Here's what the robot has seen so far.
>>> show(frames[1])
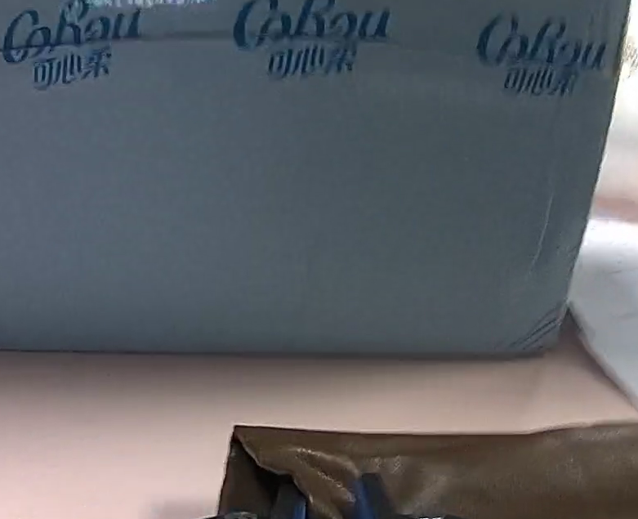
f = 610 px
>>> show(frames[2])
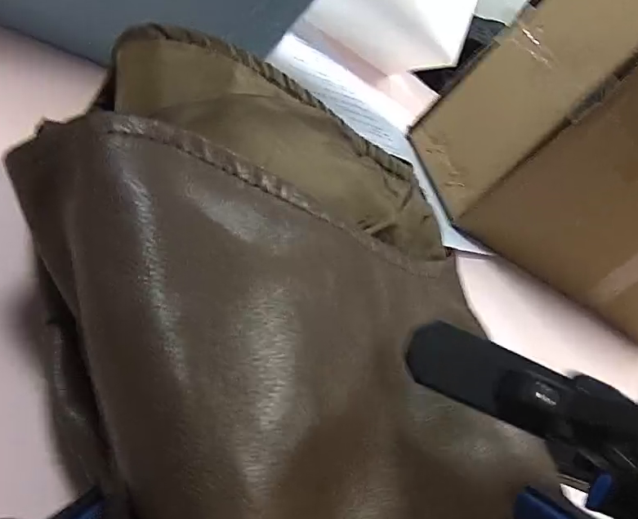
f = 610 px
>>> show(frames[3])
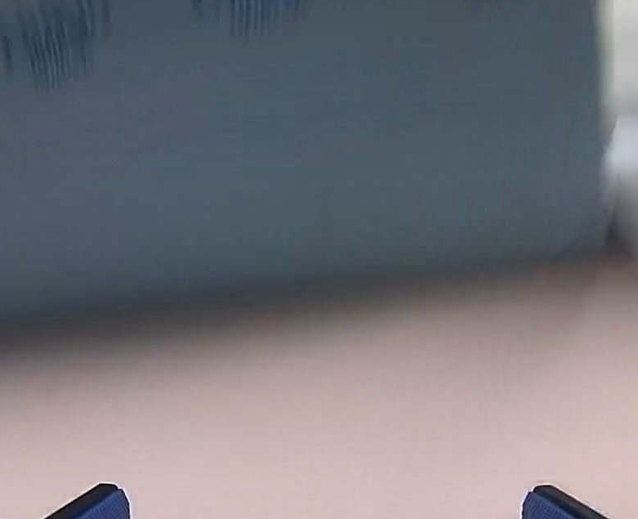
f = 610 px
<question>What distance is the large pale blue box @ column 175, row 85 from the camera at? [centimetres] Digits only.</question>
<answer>23.1</answer>
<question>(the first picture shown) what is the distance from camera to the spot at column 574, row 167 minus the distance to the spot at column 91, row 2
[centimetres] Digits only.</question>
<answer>4.1</answer>
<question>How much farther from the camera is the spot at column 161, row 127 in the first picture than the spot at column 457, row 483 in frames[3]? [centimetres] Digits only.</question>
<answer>5.6</answer>
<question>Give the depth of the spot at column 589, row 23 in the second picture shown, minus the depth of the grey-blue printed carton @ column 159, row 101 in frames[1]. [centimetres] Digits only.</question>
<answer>18.4</answer>
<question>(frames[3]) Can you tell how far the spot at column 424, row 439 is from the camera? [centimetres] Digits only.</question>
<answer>18.5</answer>
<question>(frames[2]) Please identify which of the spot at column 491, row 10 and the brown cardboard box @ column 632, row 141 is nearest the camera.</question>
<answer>brown cardboard box @ column 632, row 141</answer>
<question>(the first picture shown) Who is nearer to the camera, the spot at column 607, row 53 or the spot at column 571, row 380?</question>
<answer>spot at column 607, row 53</answer>
